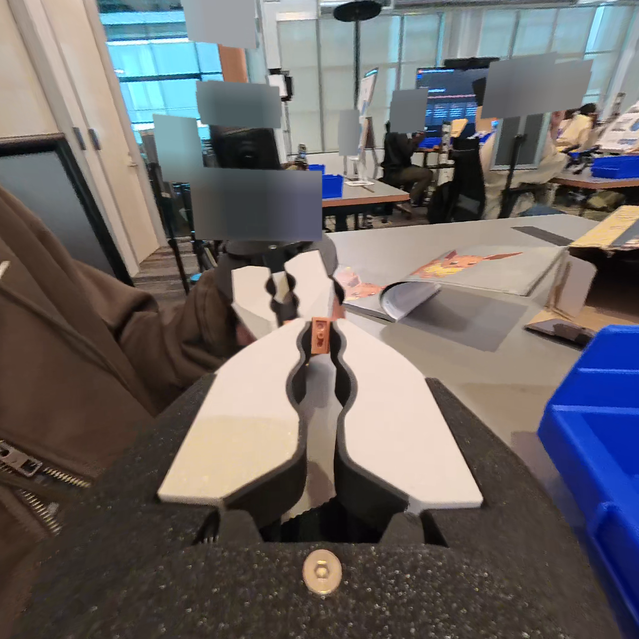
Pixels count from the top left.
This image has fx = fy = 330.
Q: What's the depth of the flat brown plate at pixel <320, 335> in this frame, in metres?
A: Its depth is about 0.137 metres.
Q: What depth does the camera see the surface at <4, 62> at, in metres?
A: Estimated at 2.166 metres.
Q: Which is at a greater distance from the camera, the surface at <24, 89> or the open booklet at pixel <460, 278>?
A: The surface at <24, 89>.
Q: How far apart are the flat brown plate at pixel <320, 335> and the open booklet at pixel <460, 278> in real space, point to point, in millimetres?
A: ~244 millimetres
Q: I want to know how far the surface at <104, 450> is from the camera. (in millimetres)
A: The depth is 236 millimetres.
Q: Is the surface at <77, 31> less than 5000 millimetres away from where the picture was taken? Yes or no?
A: Yes.
